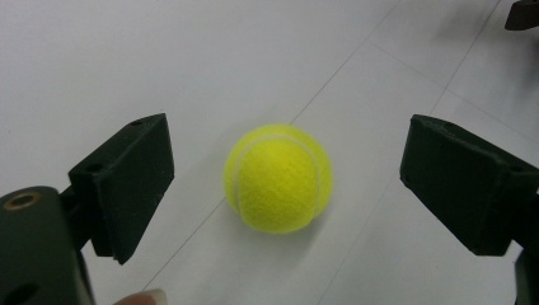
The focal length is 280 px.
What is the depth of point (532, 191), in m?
0.06
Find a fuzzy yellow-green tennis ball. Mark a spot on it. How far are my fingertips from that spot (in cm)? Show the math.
Where the fingertips would meet: pixel (281, 140), depth ≈ 10.8 cm
Fuzzy yellow-green tennis ball: pixel (277, 167), depth ≈ 14.4 cm
Forward = object depth - fingertip depth = 14.4 - 10.8 = 3.6 cm
Right of the fingertips ≈ 0.0 cm
Down from the fingertips ≈ 1.2 cm
Straight-line distance = √(forward² + right² + down²) = √(3.6² + 0.0² + 1.2²) = 3.8 cm
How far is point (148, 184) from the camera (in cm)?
8.2
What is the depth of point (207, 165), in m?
0.21
